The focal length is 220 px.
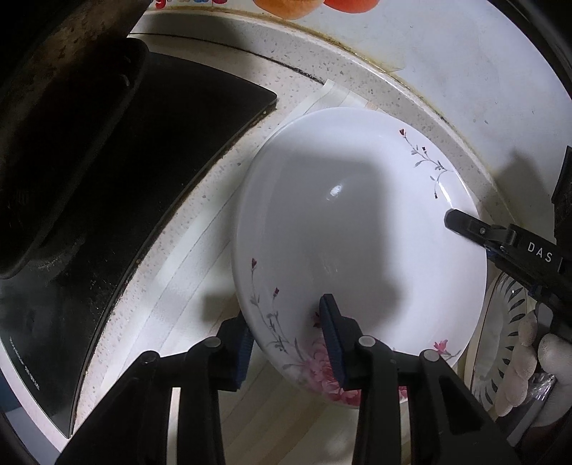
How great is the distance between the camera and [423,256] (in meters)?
0.163

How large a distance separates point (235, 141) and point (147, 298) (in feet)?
0.439

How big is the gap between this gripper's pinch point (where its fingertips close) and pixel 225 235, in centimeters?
5.8

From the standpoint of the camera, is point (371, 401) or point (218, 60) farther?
point (218, 60)

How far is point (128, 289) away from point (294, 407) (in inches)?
5.76

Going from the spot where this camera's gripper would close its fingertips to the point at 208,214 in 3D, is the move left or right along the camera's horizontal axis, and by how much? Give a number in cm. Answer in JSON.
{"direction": "left", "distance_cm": 5.3}

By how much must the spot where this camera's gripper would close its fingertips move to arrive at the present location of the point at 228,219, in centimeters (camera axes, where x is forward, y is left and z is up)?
(1.6, 3.9, 5.1)

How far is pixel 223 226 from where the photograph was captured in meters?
0.144

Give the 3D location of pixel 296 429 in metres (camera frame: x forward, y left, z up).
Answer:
(0.123, -0.008, -0.144)

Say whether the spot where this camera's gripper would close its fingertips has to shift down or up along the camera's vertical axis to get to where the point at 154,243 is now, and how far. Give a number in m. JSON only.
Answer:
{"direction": "up", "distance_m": 0.034}

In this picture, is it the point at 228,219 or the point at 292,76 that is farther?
the point at 292,76

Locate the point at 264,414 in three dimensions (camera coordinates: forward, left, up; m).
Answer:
(0.123, 0.016, -0.125)

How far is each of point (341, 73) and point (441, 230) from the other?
0.191m

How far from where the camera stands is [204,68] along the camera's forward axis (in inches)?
6.40

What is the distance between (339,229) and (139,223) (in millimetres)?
145

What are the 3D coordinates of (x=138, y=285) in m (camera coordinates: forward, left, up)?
(0.125, 0.102, -0.030)

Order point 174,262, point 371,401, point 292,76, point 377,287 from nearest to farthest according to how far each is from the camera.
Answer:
point 371,401 → point 174,262 → point 377,287 → point 292,76

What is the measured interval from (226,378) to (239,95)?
209 millimetres

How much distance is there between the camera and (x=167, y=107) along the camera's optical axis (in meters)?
0.146

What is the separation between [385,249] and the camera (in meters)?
0.162

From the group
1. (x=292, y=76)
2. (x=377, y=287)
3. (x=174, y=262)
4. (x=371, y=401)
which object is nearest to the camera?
(x=371, y=401)

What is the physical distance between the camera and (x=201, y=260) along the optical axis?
0.453 ft

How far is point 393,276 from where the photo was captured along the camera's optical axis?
0.160m

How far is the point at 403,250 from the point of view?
0.164 m

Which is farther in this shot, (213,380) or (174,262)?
(174,262)

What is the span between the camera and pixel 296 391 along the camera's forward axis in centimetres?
13.0

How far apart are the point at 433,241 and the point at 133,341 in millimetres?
253
